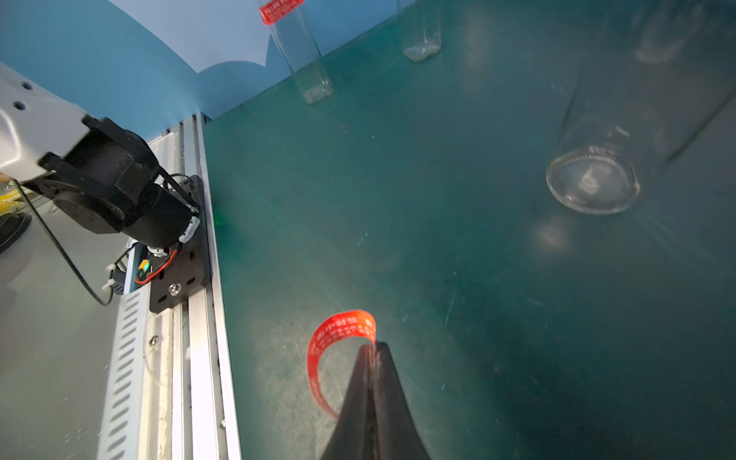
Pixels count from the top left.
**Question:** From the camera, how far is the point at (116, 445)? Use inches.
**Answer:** 9.2 in

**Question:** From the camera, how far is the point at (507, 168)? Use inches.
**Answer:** 11.3 in

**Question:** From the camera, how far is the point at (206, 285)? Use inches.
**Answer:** 12.2 in

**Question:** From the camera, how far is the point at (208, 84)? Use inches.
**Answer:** 21.4 in

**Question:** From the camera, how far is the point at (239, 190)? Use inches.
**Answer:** 15.3 in

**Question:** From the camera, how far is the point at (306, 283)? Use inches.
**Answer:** 10.8 in

